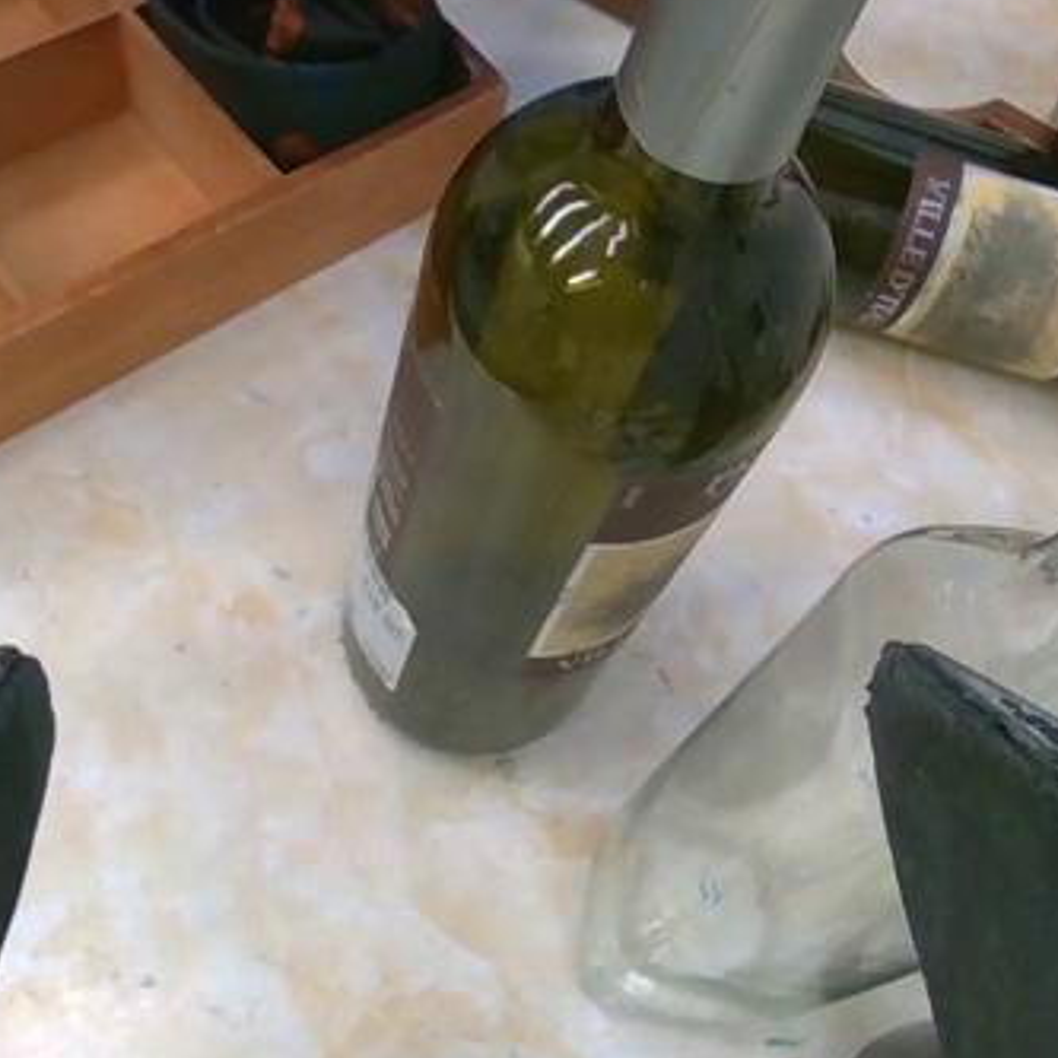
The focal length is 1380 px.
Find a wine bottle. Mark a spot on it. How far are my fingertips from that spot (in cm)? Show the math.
Where the fingertips would meet: pixel (459, 682), depth: about 14.9 cm
Wine bottle: pixel (621, 300), depth: about 22.2 cm
Ahead = object depth - fingertip depth = 22.2 - 14.9 = 7.3 cm
Right of the fingertips: about 2.4 cm
Down from the fingertips: about -5.1 cm
Straight-line distance = sqrt(ahead^2 + right^2 + down^2) = sqrt(7.3^2 + 2.4^2 + (-5.1)^2) = 9.2 cm
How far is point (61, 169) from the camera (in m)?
0.452
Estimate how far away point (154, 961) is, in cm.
34.8
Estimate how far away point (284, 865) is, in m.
0.365
